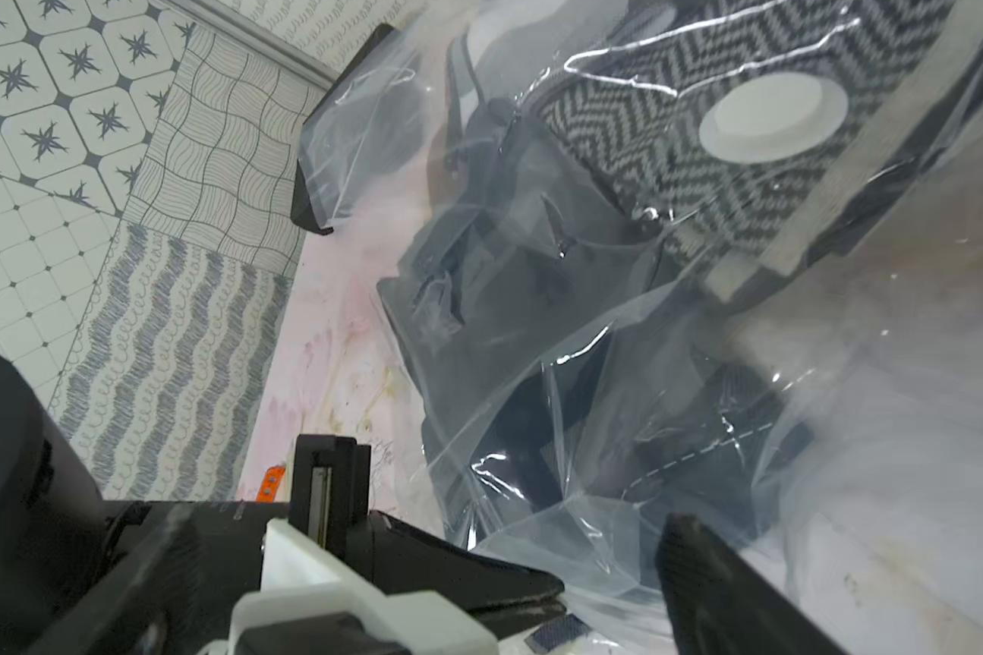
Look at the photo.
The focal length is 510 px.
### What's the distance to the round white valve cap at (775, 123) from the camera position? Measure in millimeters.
Maybe 234 mm.

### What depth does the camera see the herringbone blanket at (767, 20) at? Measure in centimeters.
Roughly 25.2 cm from the viewpoint.

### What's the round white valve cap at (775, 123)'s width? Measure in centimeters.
The round white valve cap at (775, 123): about 4.2 cm.

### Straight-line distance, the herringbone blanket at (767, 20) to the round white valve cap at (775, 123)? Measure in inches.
Best guess: 2.2 in.

